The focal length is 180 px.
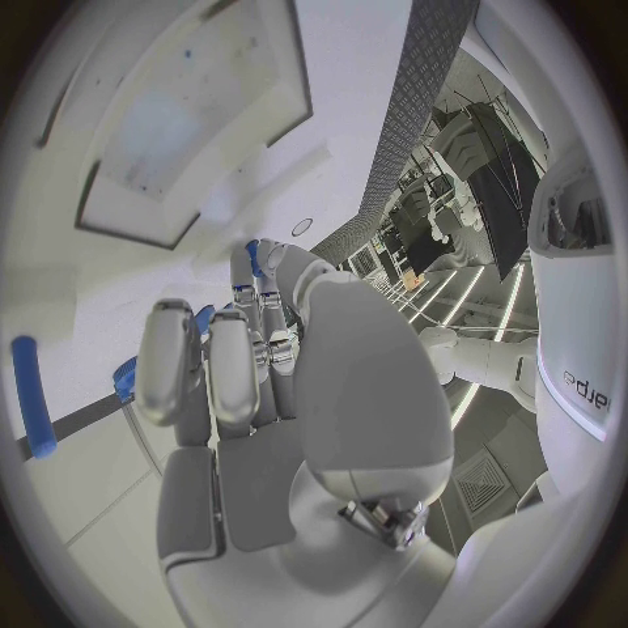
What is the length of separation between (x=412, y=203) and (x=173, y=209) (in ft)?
7.197

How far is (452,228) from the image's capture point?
1.794 m

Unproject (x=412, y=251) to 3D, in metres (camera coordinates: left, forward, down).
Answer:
(-1.815, 2.681, -0.850)

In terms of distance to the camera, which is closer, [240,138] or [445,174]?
[240,138]

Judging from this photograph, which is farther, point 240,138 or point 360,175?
point 360,175

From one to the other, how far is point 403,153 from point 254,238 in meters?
0.170

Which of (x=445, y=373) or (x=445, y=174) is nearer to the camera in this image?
(x=445, y=373)

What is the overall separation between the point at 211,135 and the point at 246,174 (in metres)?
0.033

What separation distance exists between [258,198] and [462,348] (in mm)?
488

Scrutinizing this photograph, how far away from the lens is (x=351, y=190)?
14.8 cm

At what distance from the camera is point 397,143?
12.0cm

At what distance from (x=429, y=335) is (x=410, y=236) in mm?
2774

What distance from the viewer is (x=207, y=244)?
0.298 ft

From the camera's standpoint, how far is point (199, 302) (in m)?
0.146

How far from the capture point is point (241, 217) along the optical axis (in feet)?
0.302

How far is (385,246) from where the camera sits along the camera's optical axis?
124.95 inches

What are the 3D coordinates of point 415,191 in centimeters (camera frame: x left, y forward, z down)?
(-114.8, 151.4, -104.1)

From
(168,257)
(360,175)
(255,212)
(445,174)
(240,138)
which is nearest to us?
(240,138)

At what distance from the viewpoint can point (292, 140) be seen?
6.5cm

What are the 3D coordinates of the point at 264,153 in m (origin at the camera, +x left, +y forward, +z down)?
(0.019, 0.063, -0.055)

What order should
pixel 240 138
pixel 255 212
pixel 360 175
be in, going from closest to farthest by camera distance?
pixel 240 138 < pixel 255 212 < pixel 360 175

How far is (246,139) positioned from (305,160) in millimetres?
46

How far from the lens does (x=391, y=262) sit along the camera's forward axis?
10.834 ft
